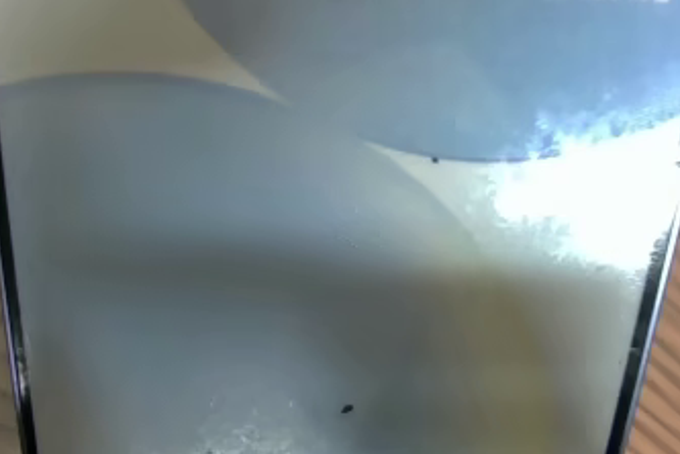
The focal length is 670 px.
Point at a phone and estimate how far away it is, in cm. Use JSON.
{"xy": [346, 125], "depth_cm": 7.2}
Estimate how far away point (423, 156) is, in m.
0.073
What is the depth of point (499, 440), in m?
0.083
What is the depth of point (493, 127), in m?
0.071
